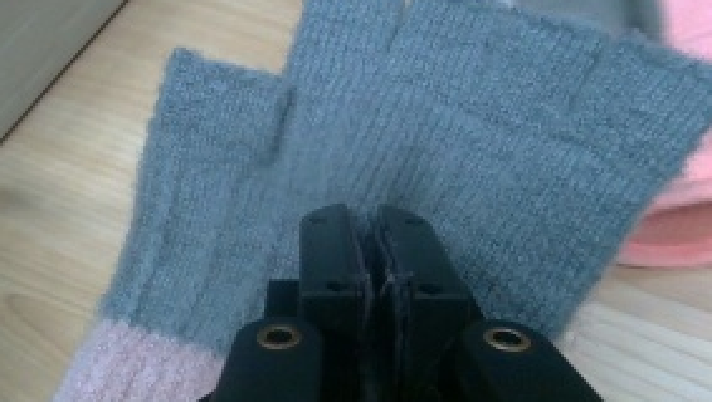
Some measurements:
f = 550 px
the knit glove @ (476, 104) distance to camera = 11.8 centimetres
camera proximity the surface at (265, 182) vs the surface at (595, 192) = The surface at (595, 192)
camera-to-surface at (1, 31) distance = 25.8 centimetres
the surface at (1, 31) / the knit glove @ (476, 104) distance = 25.2 centimetres
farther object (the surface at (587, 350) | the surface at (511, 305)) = The surface at (587, 350)
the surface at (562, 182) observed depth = 10.8 centimetres
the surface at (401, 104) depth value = 12.5 centimetres
